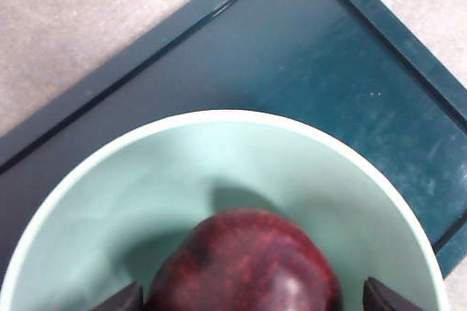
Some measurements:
Prompt: Say whether the bowl at (102, 234) is left of the gripper.
Response: yep

Prompt: Say whether the dark tray at (298, 43) is left of the gripper.
Response: nope

Prompt: From the gripper's perspective, how far above or below its aim is the dark tray at (298, 43)? Answer in a sentence.
Response: That's 6.6 centimeters up, gripper frame.

Prompt: How far in front of the end effector tip, along its axis, is the bowl at (102, 234)? Answer in a sentence.
Response: It's 2.3 centimeters.

Prompt: For the gripper to line up with the bowl at (102, 234), what vertical move in the end effector's frame is needed? Answer in a sentence.
Response: Shift 0.7 centimeters up to line up.

